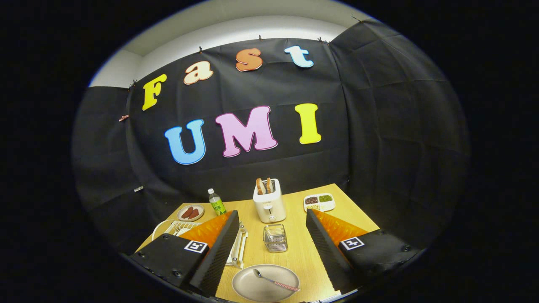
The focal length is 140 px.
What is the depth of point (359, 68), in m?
0.645
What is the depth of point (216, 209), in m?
0.599
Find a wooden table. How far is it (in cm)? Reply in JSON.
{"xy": [294, 252], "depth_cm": 36.3}
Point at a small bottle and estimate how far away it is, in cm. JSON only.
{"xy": [216, 201], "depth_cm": 59.6}
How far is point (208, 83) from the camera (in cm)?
72.9
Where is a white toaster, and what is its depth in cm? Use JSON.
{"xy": [269, 201], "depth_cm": 52.9}
